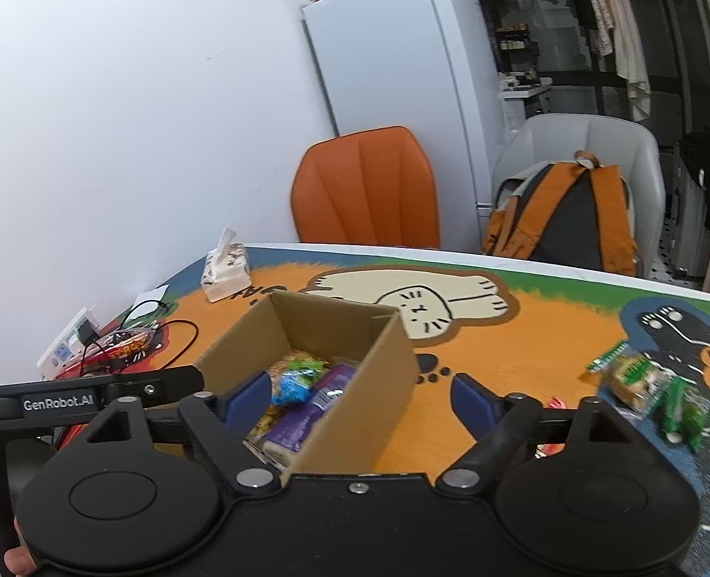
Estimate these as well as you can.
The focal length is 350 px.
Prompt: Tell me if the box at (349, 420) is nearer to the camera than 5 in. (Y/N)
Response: N.

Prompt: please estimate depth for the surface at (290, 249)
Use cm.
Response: Roughly 73.5 cm.

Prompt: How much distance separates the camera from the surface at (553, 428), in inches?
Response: Roughly 3.1 in.

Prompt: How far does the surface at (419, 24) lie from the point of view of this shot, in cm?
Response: Roughly 81.9 cm.

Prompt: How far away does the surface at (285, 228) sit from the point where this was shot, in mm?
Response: Roughly 1123 mm.

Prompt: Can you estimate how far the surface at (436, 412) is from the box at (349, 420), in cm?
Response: Roughly 11.6 cm.

